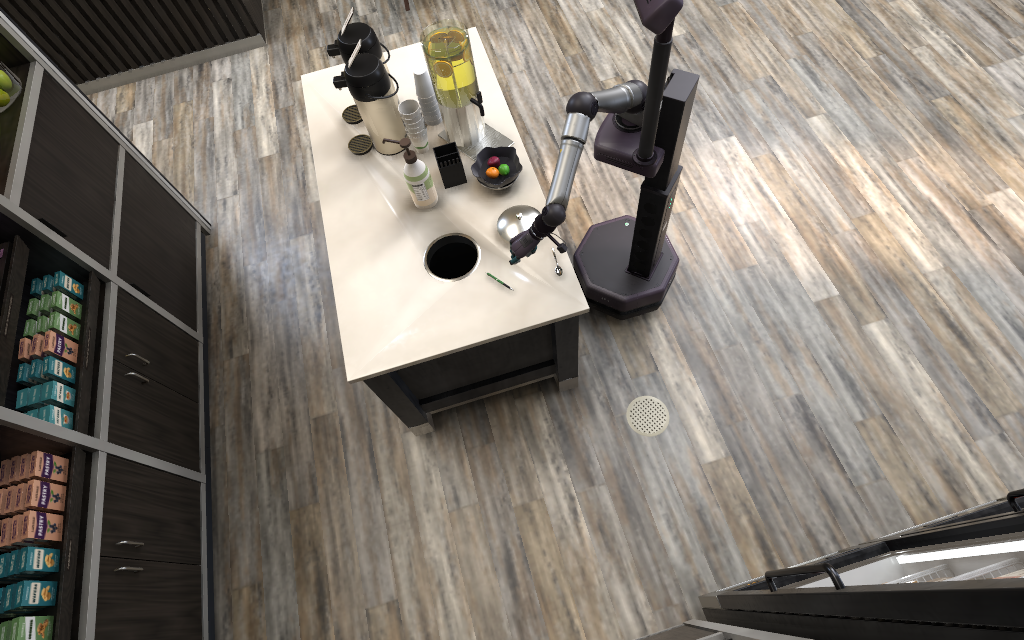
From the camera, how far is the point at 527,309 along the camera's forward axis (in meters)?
2.066

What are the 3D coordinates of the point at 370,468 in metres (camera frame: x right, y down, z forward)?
(-0.711, 0.746, 2.769)

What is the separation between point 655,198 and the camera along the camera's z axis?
2.269 metres

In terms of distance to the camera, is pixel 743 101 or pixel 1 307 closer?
pixel 1 307

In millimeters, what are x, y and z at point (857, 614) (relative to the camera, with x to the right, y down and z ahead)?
(644, 549, 1028)

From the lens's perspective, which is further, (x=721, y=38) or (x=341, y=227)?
(x=721, y=38)

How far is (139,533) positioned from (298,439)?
81.1 centimetres

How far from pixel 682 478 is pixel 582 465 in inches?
18.49

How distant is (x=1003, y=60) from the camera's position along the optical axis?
11.666 ft

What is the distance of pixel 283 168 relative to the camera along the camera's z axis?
12.349ft

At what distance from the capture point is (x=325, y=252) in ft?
11.175

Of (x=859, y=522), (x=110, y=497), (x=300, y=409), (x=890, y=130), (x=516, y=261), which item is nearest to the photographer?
(x=516, y=261)

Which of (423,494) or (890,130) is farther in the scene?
(890,130)

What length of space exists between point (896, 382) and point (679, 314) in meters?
1.071

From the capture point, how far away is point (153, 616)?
6.986 ft

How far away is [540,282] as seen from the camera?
2.113 m

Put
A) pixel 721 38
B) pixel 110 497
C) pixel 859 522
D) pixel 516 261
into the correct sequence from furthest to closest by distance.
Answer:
1. pixel 721 38
2. pixel 859 522
3. pixel 110 497
4. pixel 516 261

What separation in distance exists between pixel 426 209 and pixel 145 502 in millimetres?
1675

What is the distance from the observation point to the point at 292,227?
3522 millimetres

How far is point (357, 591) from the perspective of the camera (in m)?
2.518

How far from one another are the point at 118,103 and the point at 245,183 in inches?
60.04

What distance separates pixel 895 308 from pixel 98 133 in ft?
13.520

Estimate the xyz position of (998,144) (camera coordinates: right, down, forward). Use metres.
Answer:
(2.884, -1.040, 3.268)
